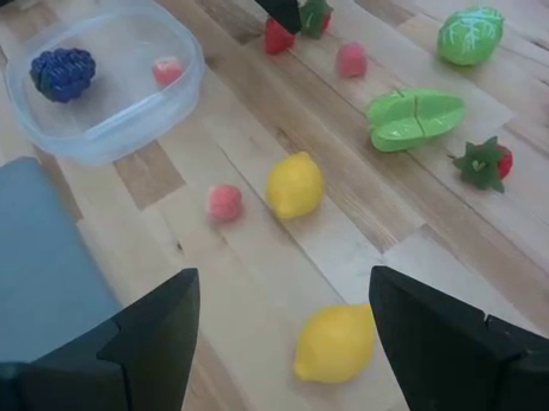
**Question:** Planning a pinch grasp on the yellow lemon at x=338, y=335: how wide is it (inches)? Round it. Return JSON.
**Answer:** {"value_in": 2}

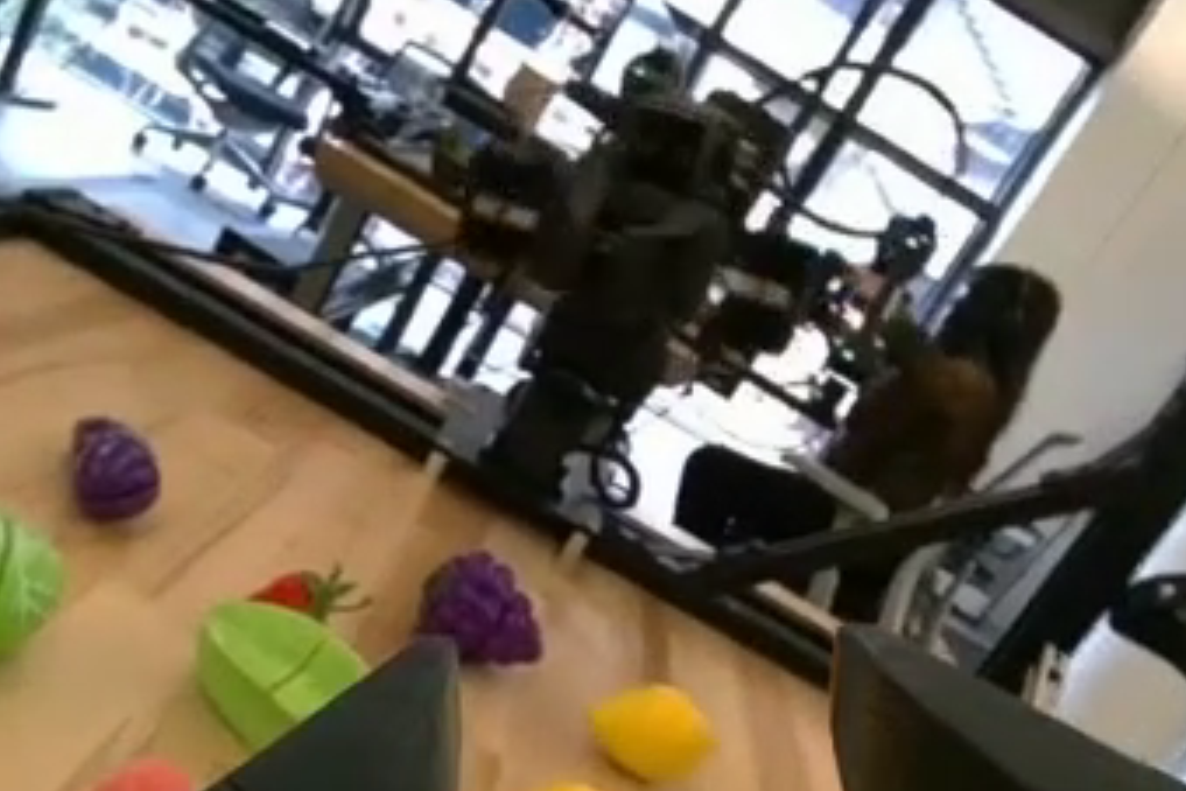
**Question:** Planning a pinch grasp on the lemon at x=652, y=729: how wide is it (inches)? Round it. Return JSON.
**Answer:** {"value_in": 2}

